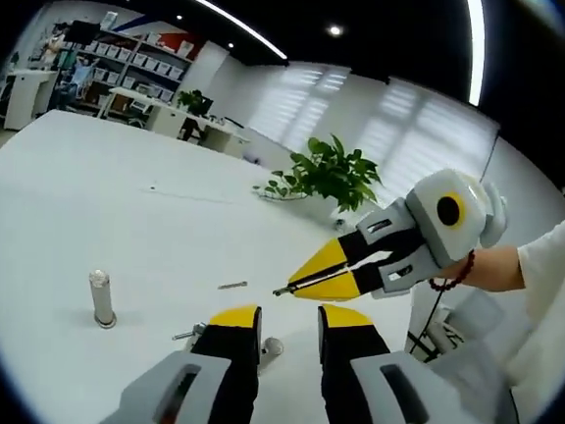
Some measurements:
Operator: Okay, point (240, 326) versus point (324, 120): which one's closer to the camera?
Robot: point (240, 326)
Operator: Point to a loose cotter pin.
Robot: (234, 286)
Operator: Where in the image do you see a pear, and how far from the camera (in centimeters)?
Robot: I can't answer that: there isn't a pear in the photo.
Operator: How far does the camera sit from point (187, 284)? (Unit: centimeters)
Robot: 24.8 cm
